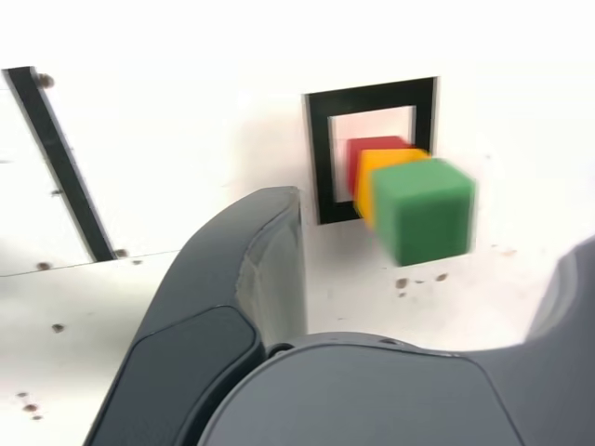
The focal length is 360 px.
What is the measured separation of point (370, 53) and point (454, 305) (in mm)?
256

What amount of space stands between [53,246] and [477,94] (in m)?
0.350

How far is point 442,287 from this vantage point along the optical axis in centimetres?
35.3

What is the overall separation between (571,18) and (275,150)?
0.226 meters

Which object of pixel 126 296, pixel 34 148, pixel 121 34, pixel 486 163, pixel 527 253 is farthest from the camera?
pixel 527 253

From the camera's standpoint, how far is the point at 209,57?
238 mm

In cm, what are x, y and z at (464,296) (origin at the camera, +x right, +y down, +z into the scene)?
(17.0, 7.4, 36.2)

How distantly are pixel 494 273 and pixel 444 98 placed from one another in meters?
0.185

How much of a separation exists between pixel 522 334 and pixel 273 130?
0.354 meters

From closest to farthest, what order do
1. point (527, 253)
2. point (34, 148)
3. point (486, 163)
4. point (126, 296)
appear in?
point (34, 148) < point (486, 163) < point (126, 296) < point (527, 253)

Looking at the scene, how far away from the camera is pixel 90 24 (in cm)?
22.3

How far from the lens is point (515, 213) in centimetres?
32.2

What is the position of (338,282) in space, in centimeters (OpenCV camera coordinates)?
(4.1, 5.4, 33.5)

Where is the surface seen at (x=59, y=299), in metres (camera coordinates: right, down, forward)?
(-0.205, 0.066, 0.312)

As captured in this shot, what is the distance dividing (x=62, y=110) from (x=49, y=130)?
0.018 metres

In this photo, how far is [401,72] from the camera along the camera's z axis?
0.256 meters

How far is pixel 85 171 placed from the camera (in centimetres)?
26.4

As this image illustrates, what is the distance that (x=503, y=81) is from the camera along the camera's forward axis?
267mm

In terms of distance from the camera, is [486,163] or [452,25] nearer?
[452,25]

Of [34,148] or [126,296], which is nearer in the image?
[34,148]

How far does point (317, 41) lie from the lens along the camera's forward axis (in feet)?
0.790

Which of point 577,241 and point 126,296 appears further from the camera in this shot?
point 577,241

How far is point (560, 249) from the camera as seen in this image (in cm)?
34.8
